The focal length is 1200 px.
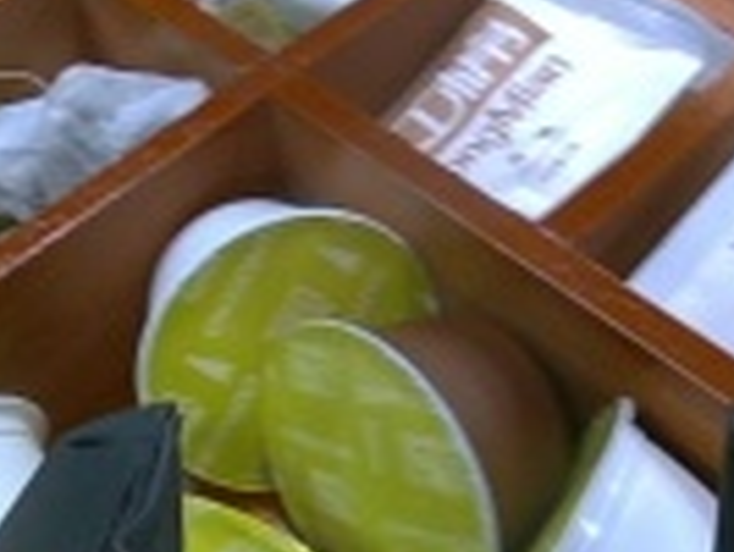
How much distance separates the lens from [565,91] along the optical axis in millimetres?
226

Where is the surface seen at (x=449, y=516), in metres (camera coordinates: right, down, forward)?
(0.012, 0.035, 0.170)

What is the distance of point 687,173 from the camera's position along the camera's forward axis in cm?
19.8

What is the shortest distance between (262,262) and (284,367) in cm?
1.7

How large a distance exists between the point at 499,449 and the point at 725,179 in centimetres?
6.1

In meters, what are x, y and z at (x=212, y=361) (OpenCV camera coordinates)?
(-0.025, 0.014, 0.197)

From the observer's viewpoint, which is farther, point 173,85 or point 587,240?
point 173,85

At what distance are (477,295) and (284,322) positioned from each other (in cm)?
3.2

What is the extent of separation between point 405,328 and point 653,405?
4.0cm

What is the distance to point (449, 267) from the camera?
200 mm

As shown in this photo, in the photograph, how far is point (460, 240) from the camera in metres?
0.19

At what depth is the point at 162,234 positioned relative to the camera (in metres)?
0.22

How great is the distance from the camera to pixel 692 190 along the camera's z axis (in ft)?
0.66

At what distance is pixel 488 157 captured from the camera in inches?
8.79

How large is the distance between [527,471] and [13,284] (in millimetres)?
89

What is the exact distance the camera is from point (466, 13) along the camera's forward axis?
0.24 m

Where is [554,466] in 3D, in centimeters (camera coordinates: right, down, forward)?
(2.9, 3.0, 18.4)

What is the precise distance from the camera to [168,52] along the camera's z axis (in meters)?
0.24

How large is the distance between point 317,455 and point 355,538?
1.5 cm
